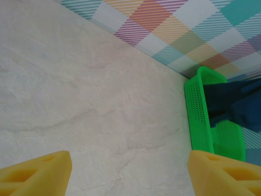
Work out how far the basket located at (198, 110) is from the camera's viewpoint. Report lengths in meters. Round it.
0.59 m.
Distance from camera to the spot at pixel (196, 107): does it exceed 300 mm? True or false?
True.
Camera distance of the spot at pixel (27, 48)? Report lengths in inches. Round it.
14 in.
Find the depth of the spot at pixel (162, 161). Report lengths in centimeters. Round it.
50 cm.
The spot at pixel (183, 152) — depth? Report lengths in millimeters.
573 mm.
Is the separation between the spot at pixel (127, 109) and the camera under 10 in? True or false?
False.
